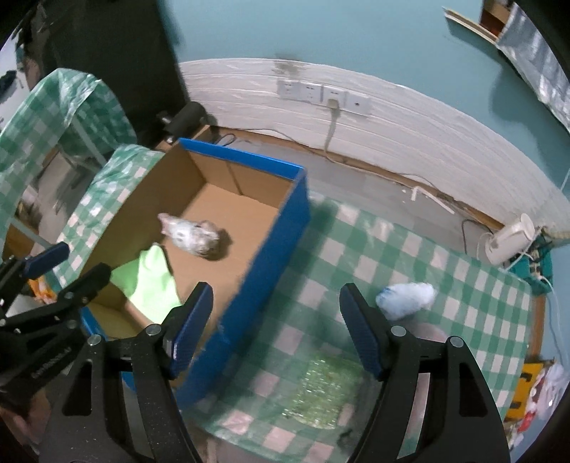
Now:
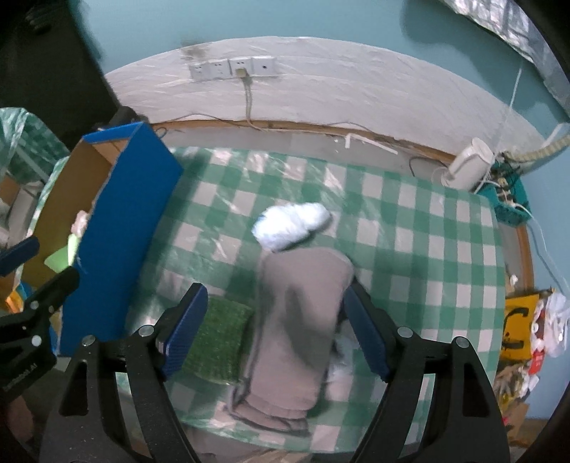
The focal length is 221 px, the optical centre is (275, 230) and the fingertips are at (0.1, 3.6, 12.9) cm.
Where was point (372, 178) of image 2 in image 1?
[462, 263]
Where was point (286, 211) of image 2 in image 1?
[410, 289]
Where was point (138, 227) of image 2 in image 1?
[270, 281]
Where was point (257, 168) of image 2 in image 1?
[380, 236]
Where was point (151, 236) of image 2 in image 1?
[273, 287]
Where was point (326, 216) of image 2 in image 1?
[433, 296]
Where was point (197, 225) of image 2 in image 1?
[322, 284]
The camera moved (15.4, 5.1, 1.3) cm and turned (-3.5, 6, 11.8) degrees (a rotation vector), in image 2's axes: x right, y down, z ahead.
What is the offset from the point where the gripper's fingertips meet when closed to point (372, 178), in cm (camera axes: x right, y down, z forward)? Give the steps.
Same point in image 1: (462, 263)
Lens distortion: too large to triangulate
Depth by eye ≈ 29.5 cm
Right of the camera ≈ 14.1 cm
Down from the camera ≈ -7.6 cm
From the fingertips = (right, down, depth) - fingertips = (14.1, -7.6, 29.5) - (0.1, 3.6, 12.9) = (14.0, -11.2, 16.6) cm
Between the fingers? no
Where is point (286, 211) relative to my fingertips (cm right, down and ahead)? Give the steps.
Same point in image 1: (410, 289)
Lens distortion: too large to triangulate
Depth by eye ≈ 25.6 cm
Right of the camera = (x - centre x) * depth / focal length = (286 - 275) * 25.6 / 221 = 1.3 cm
Down from the camera = (y - centre y) * depth / focal length = (211 - 230) * 25.6 / 221 = -2.2 cm
From the fingertips = (right, down, depth) - fingertips = (1.3, -2.2, 25.6) - (0.1, 3.6, 12.9) = (1.2, -5.8, 12.7) cm
Between the fingers? no
